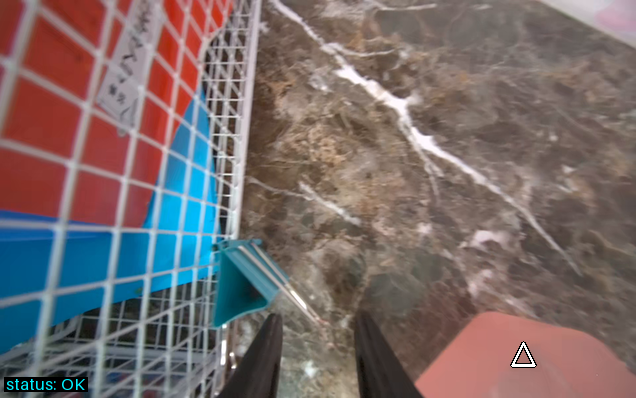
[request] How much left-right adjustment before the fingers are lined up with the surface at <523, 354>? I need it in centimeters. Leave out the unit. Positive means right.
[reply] 12.1
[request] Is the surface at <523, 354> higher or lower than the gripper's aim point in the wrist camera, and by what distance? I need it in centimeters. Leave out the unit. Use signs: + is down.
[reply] 4.6
